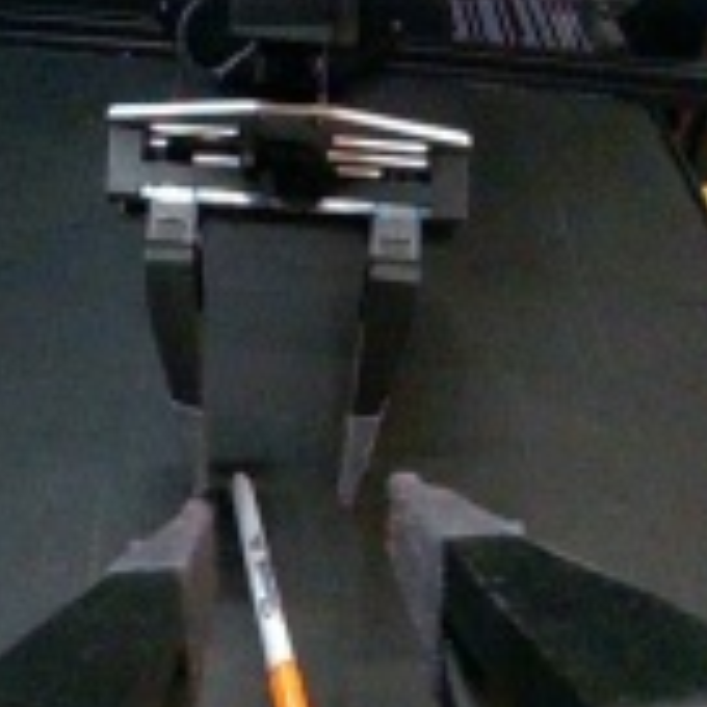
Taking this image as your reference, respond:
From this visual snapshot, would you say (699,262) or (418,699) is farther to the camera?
(699,262)

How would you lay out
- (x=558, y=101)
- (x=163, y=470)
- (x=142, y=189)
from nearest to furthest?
(x=142, y=189), (x=163, y=470), (x=558, y=101)

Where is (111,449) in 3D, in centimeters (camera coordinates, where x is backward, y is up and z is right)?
(-39.4, -3.6, -12.0)

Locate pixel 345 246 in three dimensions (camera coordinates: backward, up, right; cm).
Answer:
(-51.3, 4.9, -0.6)

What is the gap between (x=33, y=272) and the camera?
46.0cm

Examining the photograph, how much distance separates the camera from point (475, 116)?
0.627 meters

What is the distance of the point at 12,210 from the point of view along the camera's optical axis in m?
0.491

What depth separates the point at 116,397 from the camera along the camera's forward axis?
41.3cm

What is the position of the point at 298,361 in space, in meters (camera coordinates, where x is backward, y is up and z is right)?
(-0.448, -0.003, -0.030)

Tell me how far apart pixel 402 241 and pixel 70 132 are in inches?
12.95

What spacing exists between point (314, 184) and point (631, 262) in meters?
0.306

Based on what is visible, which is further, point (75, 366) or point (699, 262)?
point (699, 262)

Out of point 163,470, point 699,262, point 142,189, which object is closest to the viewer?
point 142,189

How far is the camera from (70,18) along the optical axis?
62.8 cm

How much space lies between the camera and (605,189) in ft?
1.936

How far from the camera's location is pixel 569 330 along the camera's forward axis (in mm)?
495

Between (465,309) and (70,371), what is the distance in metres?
0.229

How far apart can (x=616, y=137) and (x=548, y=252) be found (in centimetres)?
14.1

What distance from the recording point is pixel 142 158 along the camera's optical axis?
302 millimetres

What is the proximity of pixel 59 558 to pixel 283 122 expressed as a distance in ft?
0.585

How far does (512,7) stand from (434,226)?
49.1 cm

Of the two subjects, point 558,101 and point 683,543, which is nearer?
point 683,543

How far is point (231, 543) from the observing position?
372mm
